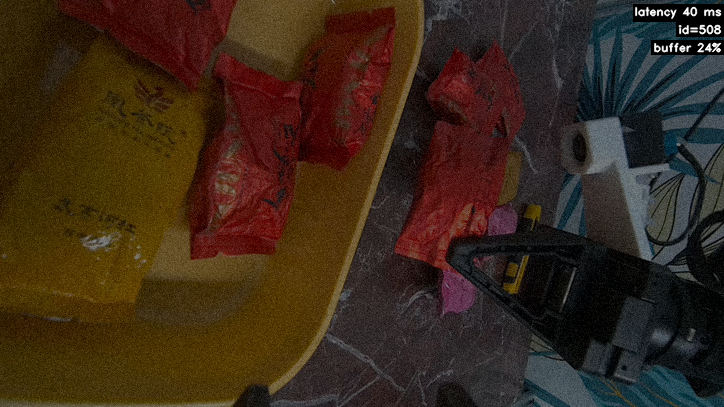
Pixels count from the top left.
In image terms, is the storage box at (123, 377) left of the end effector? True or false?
True.

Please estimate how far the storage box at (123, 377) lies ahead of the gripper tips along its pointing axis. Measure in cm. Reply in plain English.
Ignoring sideways offset, the storage box at (123, 377) is ahead of the fingertips along the tool axis by 3.1 centimeters.

